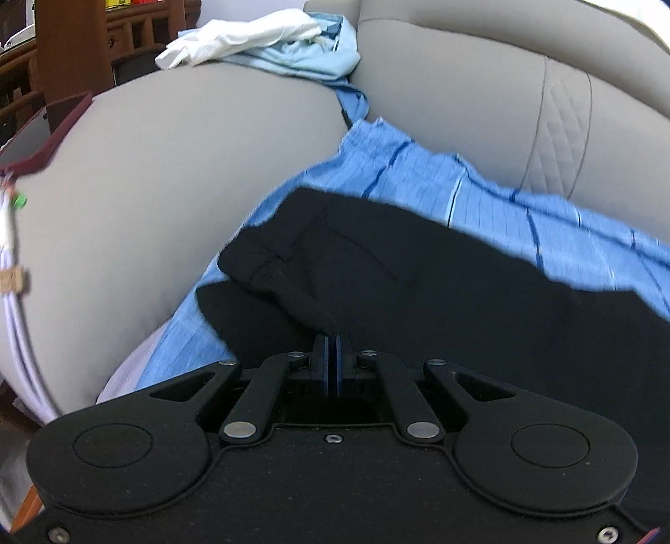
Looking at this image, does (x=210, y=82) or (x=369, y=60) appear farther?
(x=369, y=60)

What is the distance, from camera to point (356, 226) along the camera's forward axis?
0.23 m

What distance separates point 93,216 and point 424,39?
49.5 cm

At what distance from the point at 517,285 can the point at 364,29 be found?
487 mm

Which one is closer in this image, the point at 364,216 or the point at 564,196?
the point at 364,216

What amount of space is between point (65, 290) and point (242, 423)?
0.21 meters

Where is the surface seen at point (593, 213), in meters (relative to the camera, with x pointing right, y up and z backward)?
(0.382, 0.076, -0.335)

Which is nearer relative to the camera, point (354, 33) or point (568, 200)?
point (568, 200)

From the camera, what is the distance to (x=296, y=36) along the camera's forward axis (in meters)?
0.39

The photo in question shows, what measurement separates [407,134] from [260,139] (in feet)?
0.76

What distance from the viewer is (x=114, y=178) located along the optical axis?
0.698 feet

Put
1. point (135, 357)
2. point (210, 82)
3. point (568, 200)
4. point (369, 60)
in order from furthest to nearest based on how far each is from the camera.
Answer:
1. point (369, 60)
2. point (568, 200)
3. point (210, 82)
4. point (135, 357)

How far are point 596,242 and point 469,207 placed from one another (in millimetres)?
194

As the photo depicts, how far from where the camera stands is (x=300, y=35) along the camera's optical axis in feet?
1.30

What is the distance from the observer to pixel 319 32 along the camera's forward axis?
42.8 centimetres

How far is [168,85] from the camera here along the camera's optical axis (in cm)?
29.0

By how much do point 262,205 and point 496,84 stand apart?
0.37 m

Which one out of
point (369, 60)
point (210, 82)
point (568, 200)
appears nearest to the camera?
point (210, 82)

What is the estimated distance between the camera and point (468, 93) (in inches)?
14.61

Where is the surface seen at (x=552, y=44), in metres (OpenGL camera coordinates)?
(0.330, 0.334, -0.291)

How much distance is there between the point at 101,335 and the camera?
183mm

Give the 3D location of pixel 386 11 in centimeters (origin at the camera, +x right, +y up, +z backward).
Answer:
(8.9, 42.6, -39.1)

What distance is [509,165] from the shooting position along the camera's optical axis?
380 millimetres
